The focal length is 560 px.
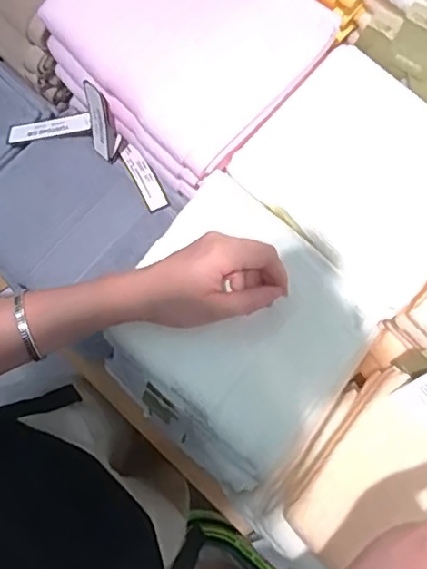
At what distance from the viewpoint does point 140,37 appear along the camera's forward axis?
504 millimetres

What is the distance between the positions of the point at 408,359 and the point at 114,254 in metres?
0.292

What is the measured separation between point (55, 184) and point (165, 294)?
0.677 feet

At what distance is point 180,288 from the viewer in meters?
0.419

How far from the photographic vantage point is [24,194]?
0.541 m

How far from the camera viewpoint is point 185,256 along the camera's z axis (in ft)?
1.412

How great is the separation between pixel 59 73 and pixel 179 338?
0.944 feet

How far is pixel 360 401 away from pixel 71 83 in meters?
0.410

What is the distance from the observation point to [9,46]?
51.2cm

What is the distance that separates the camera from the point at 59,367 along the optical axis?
2.690ft

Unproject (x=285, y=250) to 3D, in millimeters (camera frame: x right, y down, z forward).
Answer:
(59, -31, 465)

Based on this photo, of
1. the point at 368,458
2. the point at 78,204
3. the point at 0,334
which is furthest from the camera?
the point at 78,204

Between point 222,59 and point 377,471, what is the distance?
1.339 ft

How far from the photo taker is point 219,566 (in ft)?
3.424

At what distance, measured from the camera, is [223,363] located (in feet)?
1.437

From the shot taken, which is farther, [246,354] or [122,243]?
[122,243]

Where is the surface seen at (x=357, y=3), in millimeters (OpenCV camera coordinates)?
(126, -248, 465)

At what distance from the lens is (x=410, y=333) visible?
1.602 feet

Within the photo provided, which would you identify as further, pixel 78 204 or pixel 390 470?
pixel 78 204

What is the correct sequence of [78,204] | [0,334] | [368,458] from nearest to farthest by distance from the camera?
[0,334]
[368,458]
[78,204]

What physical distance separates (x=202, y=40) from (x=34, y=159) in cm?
20.7

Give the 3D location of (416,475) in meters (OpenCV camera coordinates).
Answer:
(0.168, 0.156, 0.500)
